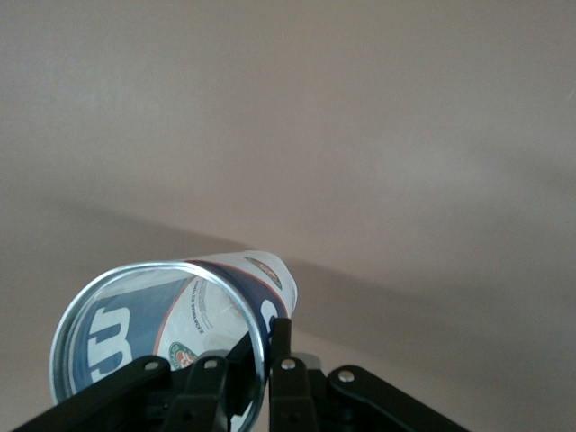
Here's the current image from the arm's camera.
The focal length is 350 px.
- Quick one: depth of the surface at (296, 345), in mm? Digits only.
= 389
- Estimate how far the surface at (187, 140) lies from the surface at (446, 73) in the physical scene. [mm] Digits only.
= 284
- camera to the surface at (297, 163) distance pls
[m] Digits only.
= 0.372
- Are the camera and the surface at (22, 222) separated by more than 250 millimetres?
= Yes
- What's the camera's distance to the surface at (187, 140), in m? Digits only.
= 0.367
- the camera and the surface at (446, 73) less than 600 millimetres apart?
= Yes
